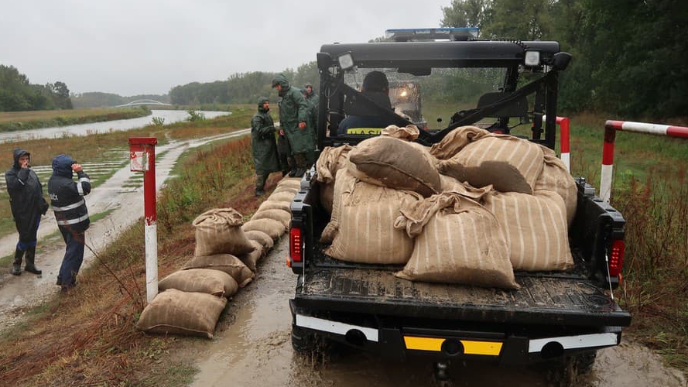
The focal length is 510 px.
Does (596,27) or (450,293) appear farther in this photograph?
(596,27)

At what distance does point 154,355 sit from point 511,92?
125 inches

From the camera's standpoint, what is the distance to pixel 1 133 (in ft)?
138

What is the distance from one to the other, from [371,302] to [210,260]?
6.67ft

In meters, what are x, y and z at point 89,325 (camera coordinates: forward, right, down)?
(3.87, -1.94, 1.01)

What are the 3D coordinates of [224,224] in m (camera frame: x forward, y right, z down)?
(3.96, -0.93, 0.24)

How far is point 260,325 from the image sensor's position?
11.8 ft

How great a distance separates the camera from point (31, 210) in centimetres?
690

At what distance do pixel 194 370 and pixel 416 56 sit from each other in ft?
8.60

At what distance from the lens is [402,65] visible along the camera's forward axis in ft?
12.8

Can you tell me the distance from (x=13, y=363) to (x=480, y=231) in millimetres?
3473

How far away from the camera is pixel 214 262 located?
4.02 meters

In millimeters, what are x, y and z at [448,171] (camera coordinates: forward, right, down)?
(3090, 637, -135)

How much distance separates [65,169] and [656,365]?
610cm

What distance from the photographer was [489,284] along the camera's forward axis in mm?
2472

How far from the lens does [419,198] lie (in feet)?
9.07

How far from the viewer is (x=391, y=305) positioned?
236 centimetres

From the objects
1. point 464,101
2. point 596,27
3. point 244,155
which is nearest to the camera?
point 464,101

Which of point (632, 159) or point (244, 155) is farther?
point (244, 155)

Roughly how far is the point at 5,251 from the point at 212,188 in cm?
389

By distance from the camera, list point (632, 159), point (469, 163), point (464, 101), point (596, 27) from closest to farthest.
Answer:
point (469, 163), point (464, 101), point (632, 159), point (596, 27)

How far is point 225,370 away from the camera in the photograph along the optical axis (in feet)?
9.91

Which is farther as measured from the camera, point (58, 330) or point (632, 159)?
point (632, 159)
